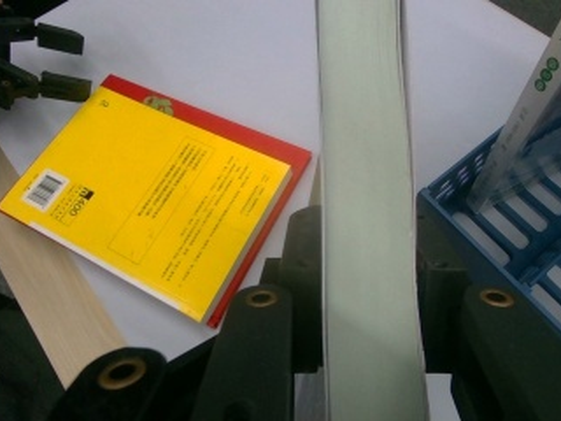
**Because of the yellow book, which side of the frame is the safe lane, left or right?
(A) right
(B) left**
A

**Which half of the picture (right or left) would you mask so that the yellow book stays visible?
(A) left
(B) right**
B

